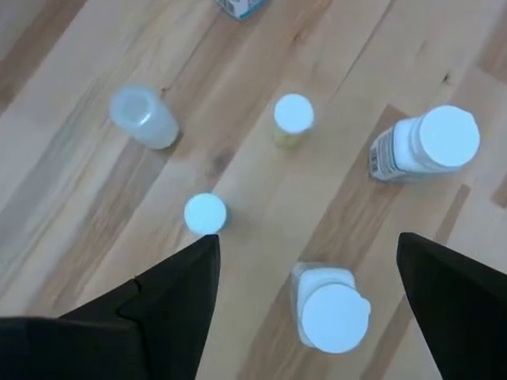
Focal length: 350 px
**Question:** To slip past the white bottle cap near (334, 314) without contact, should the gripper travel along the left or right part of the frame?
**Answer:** left

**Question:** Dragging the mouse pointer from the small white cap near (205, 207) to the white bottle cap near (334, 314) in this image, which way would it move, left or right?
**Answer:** right

